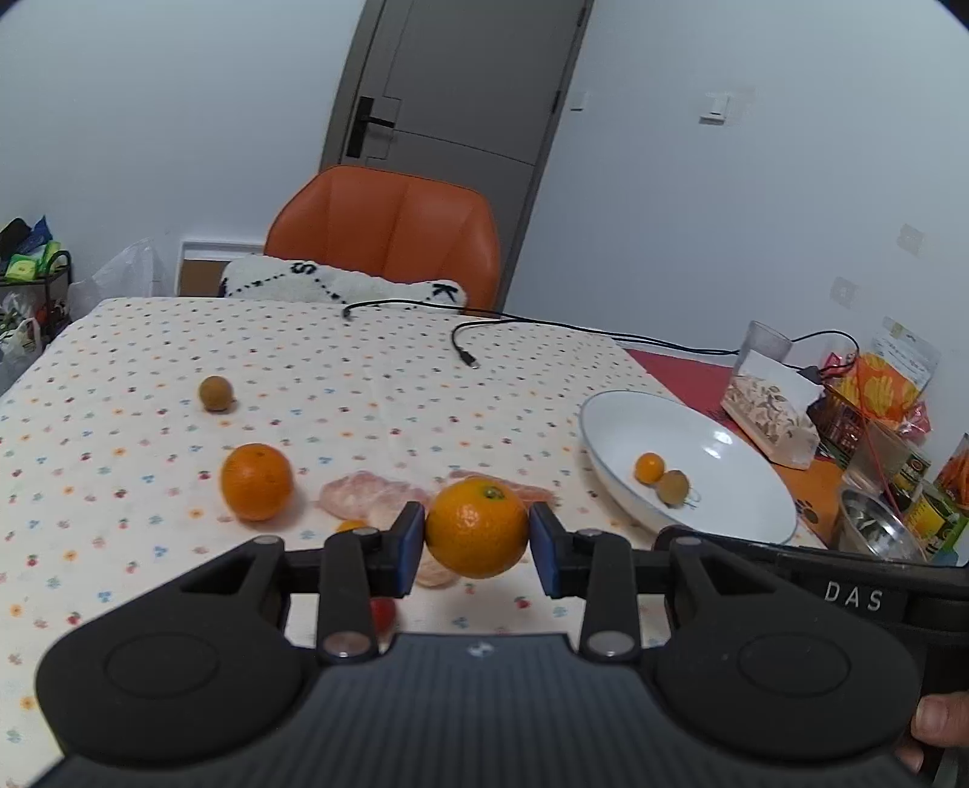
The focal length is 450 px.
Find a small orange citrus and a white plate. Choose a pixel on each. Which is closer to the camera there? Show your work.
Small orange citrus: pixel (476, 529), depth ≈ 13.9 cm
White plate: pixel (738, 496), depth ≈ 35.3 cm
Comparison: 13.9 < 35.3
Closer to the camera: small orange citrus
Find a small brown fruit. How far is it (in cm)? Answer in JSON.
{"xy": [217, 390], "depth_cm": 28.0}
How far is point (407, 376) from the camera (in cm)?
41.1
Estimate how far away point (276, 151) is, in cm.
131.1
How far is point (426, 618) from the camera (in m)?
0.199
